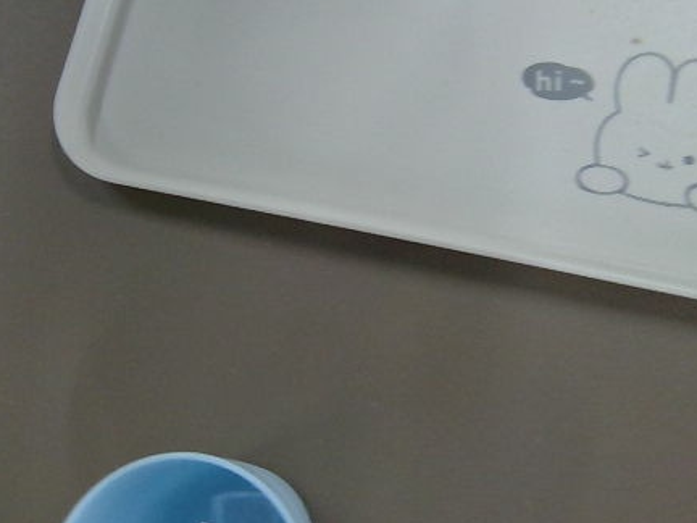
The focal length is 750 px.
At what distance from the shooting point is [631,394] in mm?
284

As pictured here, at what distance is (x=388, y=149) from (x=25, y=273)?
0.160 m

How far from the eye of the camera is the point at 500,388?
0.287 m

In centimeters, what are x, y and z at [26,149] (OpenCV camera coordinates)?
(-13.9, -4.9, 31.7)

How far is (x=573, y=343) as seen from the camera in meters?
0.288

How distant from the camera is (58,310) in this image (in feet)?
0.997

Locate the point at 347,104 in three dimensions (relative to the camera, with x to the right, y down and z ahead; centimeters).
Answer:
(0.0, -6.6, 31.0)

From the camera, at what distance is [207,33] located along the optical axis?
1.051ft

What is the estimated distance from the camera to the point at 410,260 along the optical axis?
298 millimetres

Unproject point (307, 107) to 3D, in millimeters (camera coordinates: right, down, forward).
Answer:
(-17, -65, 311)

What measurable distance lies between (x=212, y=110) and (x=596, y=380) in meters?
0.188

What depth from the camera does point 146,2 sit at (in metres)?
0.325

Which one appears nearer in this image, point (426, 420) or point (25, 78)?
point (426, 420)

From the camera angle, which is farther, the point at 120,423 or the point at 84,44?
the point at 84,44

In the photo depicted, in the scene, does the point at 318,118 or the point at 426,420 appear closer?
the point at 426,420

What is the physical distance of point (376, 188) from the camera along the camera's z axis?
30.3 centimetres

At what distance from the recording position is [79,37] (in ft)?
1.037

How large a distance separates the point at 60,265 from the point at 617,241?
225 millimetres

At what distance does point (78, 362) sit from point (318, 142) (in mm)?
133

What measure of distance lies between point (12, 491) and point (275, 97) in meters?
0.191

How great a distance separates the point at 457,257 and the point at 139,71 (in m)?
0.158
